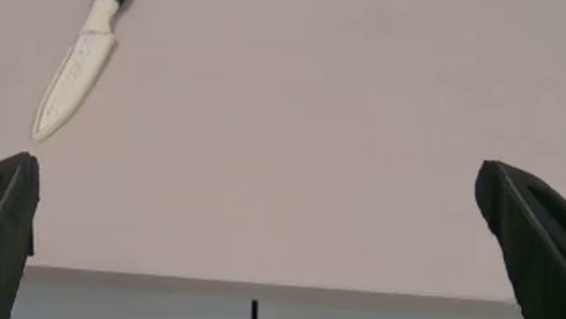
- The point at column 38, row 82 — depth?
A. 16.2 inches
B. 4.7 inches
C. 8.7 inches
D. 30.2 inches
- A.
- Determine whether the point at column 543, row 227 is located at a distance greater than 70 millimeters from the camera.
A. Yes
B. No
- A.
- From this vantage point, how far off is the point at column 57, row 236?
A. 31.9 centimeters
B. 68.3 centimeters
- A.
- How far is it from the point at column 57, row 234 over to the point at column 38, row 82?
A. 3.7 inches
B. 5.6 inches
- B.
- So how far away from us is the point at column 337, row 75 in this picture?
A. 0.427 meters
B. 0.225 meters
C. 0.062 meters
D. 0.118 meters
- A.
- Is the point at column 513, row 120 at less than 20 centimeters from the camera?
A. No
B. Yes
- A.
